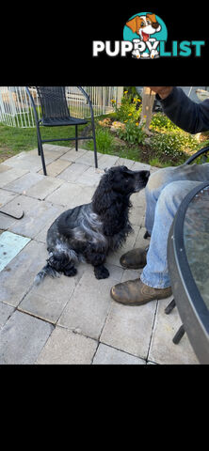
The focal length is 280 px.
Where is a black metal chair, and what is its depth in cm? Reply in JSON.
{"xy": [58, 116], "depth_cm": 238.1}
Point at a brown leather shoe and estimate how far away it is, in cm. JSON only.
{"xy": [137, 292], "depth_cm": 116.3}
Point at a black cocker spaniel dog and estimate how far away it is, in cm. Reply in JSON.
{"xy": [93, 225], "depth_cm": 128.9}
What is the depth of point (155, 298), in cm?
117.9
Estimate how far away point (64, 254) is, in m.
1.289
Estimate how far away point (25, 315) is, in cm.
113.8
